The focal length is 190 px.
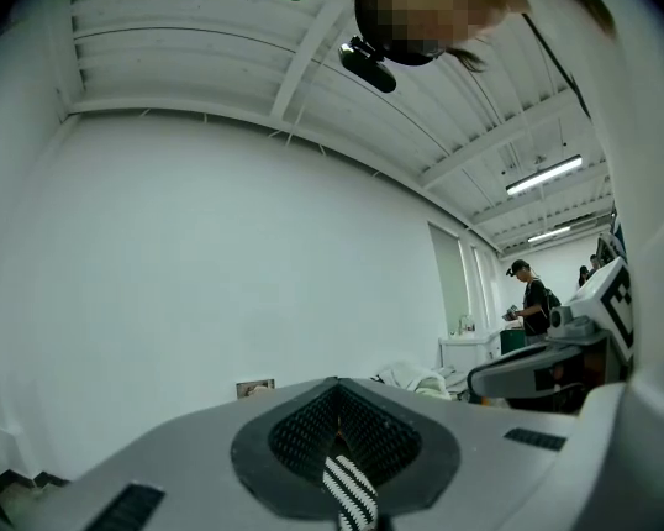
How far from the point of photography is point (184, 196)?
996mm

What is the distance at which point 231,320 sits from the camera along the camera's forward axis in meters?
0.953

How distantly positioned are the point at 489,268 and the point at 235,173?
4405mm

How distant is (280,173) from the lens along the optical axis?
1.404 meters

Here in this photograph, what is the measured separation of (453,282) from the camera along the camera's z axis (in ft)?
7.424

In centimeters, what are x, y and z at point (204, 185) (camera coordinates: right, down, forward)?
(-85.1, -55.1, 107.9)

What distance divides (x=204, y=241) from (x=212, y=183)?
17.14 inches

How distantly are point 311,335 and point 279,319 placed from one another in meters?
0.238

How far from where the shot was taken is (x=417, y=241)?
6.749 feet

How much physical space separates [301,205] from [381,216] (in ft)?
2.826

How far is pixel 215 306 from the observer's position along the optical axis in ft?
3.053

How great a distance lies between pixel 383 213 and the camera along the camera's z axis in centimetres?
188.6

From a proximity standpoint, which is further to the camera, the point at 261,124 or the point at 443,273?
the point at 443,273

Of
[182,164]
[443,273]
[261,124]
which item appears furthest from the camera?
[443,273]

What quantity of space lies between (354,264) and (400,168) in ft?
4.510

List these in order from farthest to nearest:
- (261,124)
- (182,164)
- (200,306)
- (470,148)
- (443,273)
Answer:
1. (443,273)
2. (470,148)
3. (261,124)
4. (182,164)
5. (200,306)

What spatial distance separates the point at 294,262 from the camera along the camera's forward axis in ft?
4.099

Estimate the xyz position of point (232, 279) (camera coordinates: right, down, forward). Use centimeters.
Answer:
(-58.5, 7.6, 102.2)

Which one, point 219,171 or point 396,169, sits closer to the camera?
point 219,171

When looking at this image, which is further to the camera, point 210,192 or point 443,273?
point 443,273

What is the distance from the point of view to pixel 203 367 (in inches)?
31.41

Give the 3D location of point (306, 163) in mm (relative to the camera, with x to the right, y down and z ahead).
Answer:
(-225, -912, 1570)

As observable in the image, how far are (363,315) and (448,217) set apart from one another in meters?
2.443
